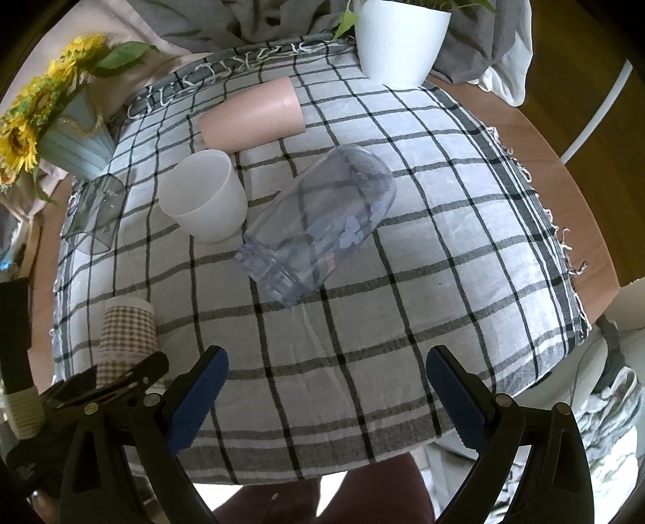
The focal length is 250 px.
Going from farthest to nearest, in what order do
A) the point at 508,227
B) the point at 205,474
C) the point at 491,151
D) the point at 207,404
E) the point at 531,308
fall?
the point at 491,151, the point at 508,227, the point at 531,308, the point at 205,474, the point at 207,404

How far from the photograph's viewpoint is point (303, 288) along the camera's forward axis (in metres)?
0.158

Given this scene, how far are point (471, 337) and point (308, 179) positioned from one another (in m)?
0.182

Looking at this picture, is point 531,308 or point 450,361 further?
point 531,308

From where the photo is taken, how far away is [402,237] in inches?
8.38

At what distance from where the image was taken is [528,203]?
0.221 metres

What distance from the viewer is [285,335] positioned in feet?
0.629

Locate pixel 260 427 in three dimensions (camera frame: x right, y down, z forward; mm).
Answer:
(-52, 121, 169)

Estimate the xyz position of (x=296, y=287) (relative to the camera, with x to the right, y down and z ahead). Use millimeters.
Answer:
(-18, 7, 156)

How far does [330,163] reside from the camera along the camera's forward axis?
0.165m

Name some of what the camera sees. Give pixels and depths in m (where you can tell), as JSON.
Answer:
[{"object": "white plant pot", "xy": [398, 36]}, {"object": "smoky square glass", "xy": [96, 210]}, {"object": "white cup", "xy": [203, 198], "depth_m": 0.161}, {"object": "clear plastic tumbler", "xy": [318, 225]}, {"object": "sunflower vase", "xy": [76, 136]}, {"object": "cloth", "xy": [443, 241], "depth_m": 0.210}]

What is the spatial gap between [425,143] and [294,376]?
0.928ft

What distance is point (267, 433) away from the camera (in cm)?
16.7

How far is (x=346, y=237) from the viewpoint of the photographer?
159 millimetres

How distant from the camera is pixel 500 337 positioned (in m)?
0.180

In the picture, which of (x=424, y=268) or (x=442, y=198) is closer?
(x=424, y=268)

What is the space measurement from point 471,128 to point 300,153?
242 mm

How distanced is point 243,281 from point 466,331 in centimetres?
19.7
